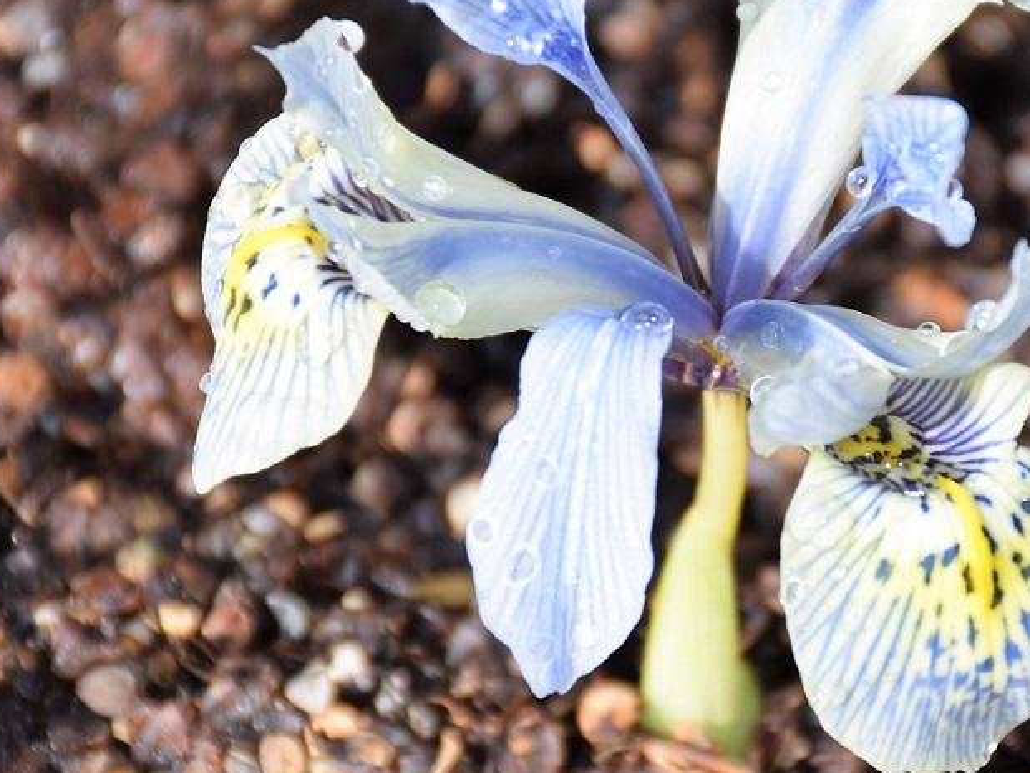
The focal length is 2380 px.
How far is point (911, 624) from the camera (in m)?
0.17
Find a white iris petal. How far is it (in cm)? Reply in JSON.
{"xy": [573, 493], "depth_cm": 16.5}
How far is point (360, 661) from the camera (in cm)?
21.7
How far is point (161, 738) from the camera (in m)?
0.21
